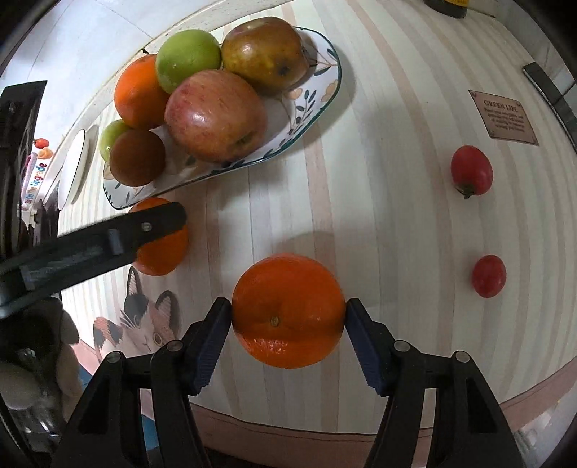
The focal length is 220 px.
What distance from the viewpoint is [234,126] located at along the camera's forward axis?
0.105 metres

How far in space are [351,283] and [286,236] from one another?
0.053 meters

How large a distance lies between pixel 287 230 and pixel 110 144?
200mm

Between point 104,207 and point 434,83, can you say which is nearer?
point 434,83

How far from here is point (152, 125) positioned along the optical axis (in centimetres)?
15.9

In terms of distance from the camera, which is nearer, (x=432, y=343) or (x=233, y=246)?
(x=432, y=343)

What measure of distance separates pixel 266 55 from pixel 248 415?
279mm

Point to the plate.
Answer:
(317, 104)

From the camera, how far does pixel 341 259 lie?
0.455ft

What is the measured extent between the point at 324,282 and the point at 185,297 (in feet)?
0.444

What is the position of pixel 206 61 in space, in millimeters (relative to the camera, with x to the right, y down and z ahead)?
(-55, -126, 106)

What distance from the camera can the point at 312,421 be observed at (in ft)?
0.456

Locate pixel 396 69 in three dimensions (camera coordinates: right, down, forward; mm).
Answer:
(91, -146, 125)

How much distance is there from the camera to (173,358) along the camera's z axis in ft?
0.203

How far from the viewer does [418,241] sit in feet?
0.406

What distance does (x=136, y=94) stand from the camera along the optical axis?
12.4cm

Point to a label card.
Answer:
(503,117)

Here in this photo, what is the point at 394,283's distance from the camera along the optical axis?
0.419ft
